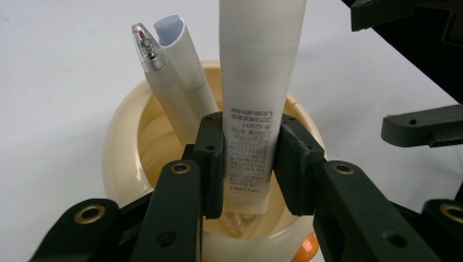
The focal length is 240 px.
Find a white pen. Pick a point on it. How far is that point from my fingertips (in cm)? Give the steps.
Where the fingertips would meet: pixel (252, 135), depth: about 11.2 cm
White pen: pixel (161, 74), depth: about 8.9 cm
Ahead = object depth - fingertip depth = 8.9 - 11.2 = -2.3 cm
Right of the fingertips: about -3.6 cm
Down from the fingertips: about -2.3 cm
Total distance = sqrt(ahead^2 + right^2 + down^2) = sqrt((-2.3)^2 + (-3.6)^2 + (-2.3)^2) = 4.9 cm
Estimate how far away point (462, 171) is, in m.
0.299
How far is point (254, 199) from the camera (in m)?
0.094
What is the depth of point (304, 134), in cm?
8.2
